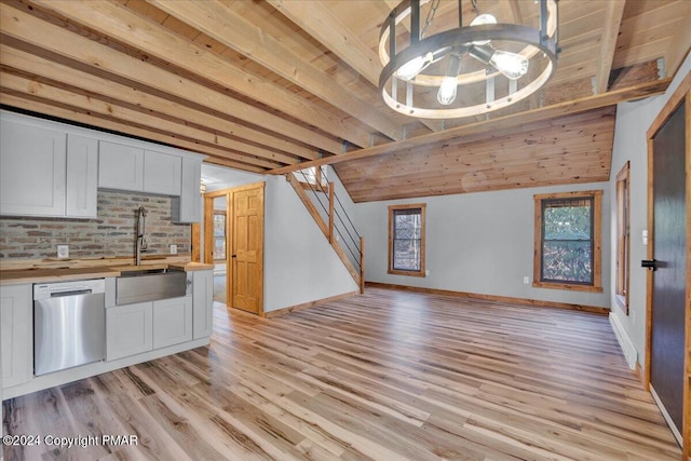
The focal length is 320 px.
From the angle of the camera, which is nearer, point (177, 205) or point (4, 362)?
point (4, 362)

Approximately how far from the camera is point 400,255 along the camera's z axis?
7660 millimetres

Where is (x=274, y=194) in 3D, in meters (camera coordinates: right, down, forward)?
(-1.17, -0.59, 5.23)

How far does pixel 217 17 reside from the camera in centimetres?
187

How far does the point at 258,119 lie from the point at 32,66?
1.58 m

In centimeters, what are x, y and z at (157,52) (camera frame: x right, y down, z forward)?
(-120, -113, 201)

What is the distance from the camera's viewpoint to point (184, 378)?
287cm

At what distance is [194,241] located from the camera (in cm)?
605

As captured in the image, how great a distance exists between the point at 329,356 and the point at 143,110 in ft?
9.90

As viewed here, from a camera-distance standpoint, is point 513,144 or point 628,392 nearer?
point 628,392

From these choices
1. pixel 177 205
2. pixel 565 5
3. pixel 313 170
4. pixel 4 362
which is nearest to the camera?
pixel 565 5

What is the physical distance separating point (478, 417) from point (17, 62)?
13.0ft

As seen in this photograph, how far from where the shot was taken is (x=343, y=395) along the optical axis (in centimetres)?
257

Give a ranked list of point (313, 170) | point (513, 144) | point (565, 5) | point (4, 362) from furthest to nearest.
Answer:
point (313, 170)
point (513, 144)
point (4, 362)
point (565, 5)

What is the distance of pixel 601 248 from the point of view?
5273 mm

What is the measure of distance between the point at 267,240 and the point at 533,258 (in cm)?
480

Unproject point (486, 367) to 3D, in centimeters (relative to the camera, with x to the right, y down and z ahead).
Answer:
(138, 134, 309)

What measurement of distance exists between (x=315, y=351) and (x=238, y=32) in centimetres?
303

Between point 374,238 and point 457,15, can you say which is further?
point 374,238

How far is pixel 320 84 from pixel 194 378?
2.80 meters

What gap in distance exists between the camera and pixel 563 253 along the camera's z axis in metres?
5.67

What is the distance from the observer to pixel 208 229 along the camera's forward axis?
658cm

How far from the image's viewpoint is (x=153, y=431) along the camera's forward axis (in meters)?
2.11
